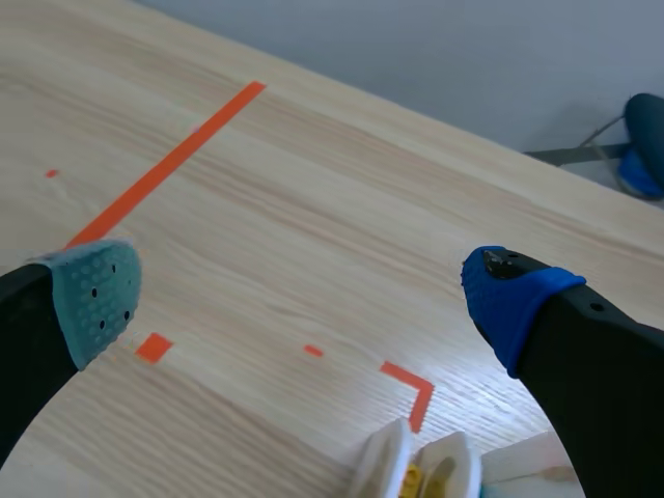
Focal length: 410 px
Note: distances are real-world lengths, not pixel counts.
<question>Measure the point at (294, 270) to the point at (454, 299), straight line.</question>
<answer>I get 6 inches.</answer>
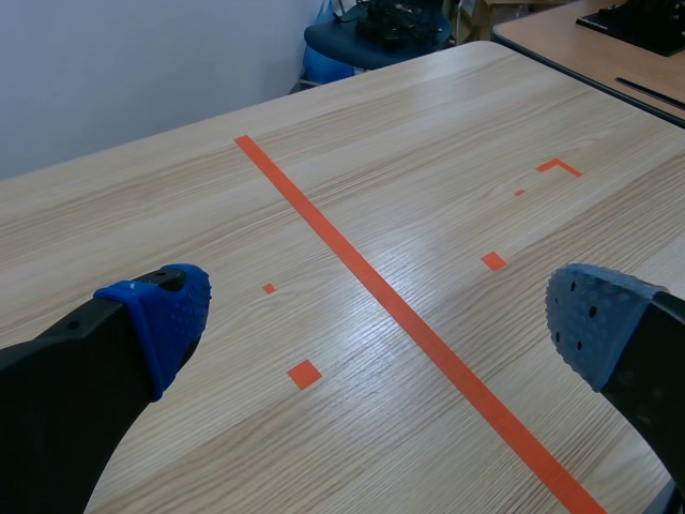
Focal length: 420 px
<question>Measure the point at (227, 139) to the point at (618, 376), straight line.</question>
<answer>I get 18 inches.</answer>
